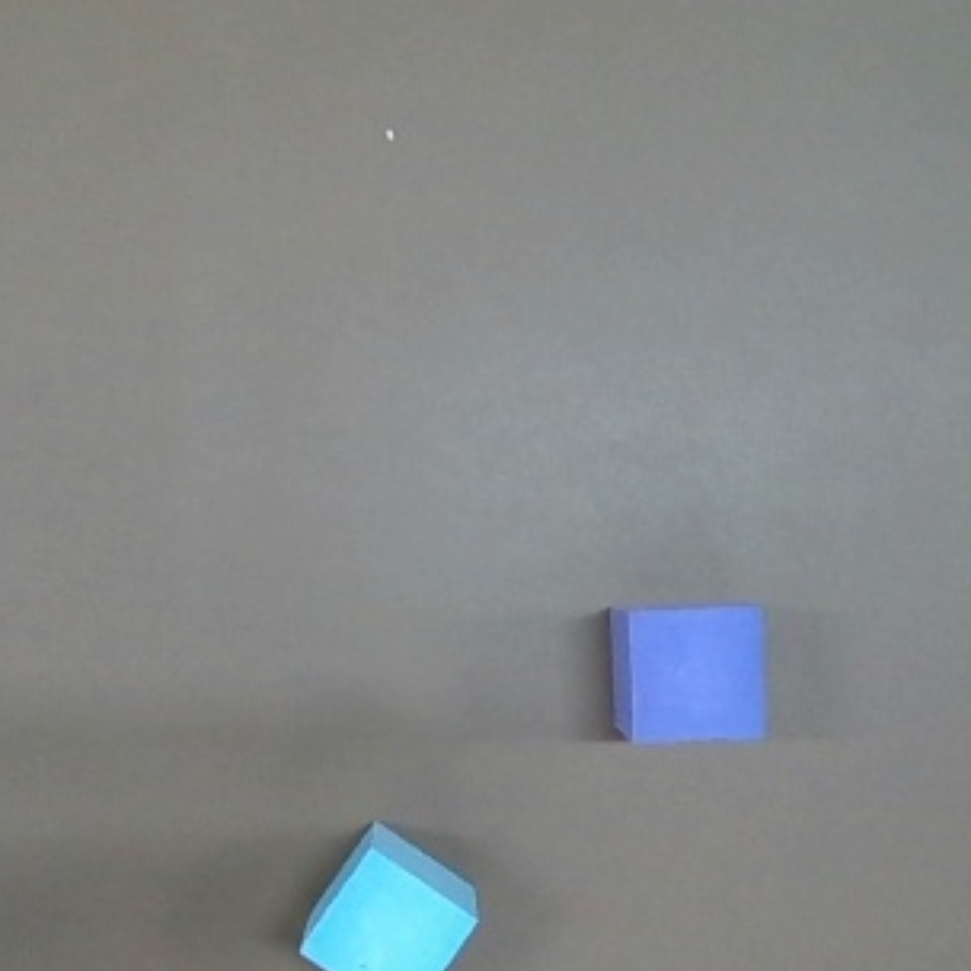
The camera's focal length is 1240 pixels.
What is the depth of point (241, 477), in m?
0.61
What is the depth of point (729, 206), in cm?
59.7
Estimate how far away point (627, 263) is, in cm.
59.9
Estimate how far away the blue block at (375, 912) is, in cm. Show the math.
Real size: about 6.2 cm
Edges: (334, 885), (448, 961)
Size in the image = sqrt((448 - 334)^2 + (961 - 885)^2) = 137 px
Depth = focal length * real size / size in the image = 1240 * 6.2 / 137 = 56.1 cm
